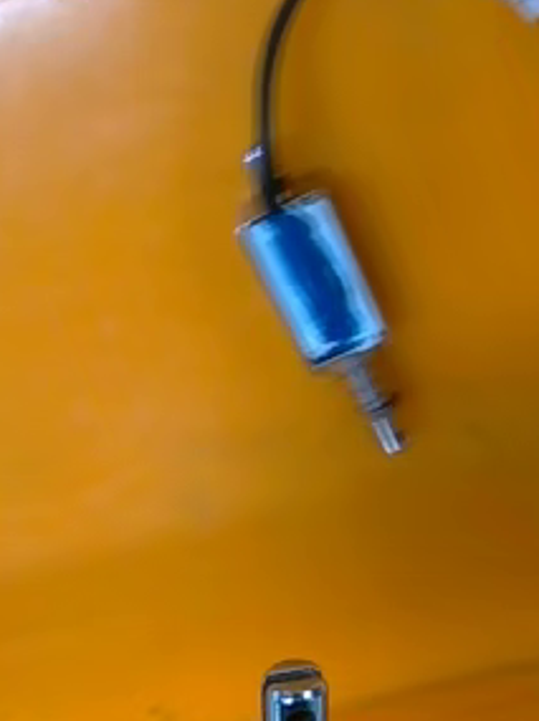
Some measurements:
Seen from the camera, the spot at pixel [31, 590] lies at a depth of 21.0 centimeters.
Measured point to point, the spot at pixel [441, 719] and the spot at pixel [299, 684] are 13.9 centimeters apart.
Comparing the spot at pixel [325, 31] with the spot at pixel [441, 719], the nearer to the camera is the spot at pixel [325, 31].
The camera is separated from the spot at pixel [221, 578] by 20.8 centimeters.
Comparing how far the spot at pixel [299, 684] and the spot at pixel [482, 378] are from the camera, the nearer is the spot at pixel [299, 684].
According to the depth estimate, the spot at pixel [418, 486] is 20.0 centimeters from the camera.
